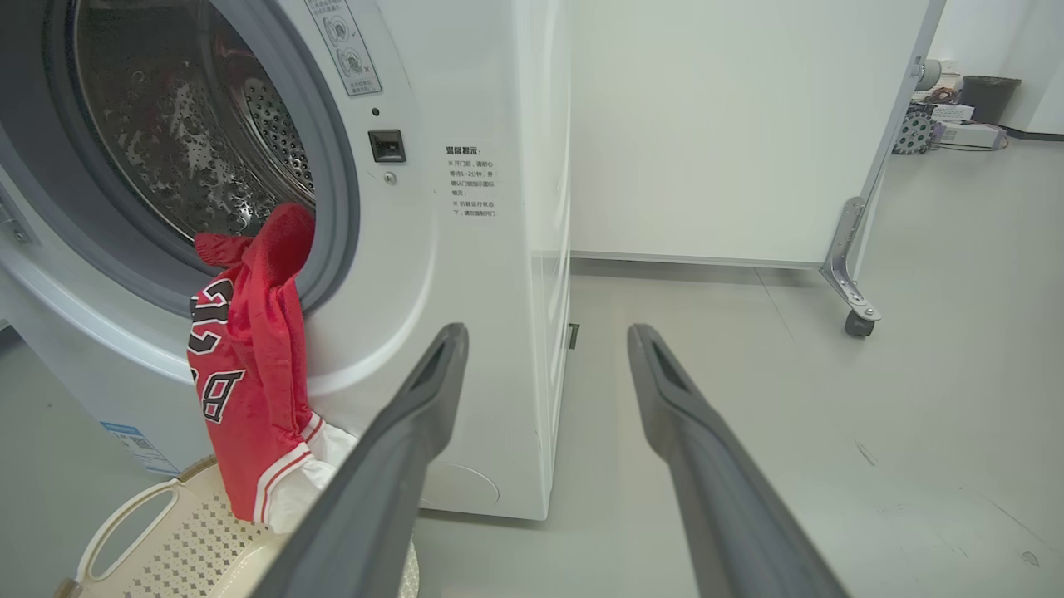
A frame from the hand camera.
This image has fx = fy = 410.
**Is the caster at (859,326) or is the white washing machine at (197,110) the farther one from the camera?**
the caster

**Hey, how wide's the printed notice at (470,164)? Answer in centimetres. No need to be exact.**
3 cm

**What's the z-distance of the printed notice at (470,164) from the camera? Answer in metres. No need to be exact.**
0.25 m

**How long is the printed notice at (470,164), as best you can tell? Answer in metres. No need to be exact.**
0.04 m

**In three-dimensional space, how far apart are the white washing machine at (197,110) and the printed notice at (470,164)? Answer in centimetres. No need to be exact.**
58 cm

